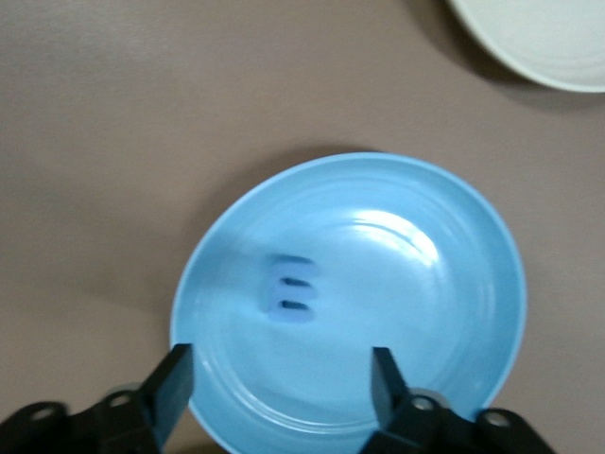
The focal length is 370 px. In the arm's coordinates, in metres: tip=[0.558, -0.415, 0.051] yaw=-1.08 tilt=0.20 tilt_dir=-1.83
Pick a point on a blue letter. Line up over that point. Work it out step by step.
Blue letter: pixel (292, 288)
Where the gripper would land: (275, 323)
Offset right in the image ≈ 0.010 m
Offset up in the image ≈ 0.021 m
Image right, in the arm's axes = (cos(yaw), sin(yaw)) = (cos(-1.08), sin(-1.08)) = (0.471, -0.882)
Image up, in the arm's axes = (-sin(yaw), cos(yaw)) = (0.882, 0.471)
Move = offset right × image right + offset up × image up = 0.010 × (0.471, -0.882) + 0.021 × (0.882, 0.471) = (0.023, 0.001) m
Goal = tip + move = (0.558, -0.415) + (0.023, 0.001) = (0.581, -0.414) m
Distance to move = √(0.023² + 0.001²) = 0.023 m
Lined up already (within 0.02 m)? 0.023 ≥ 0.02, so no
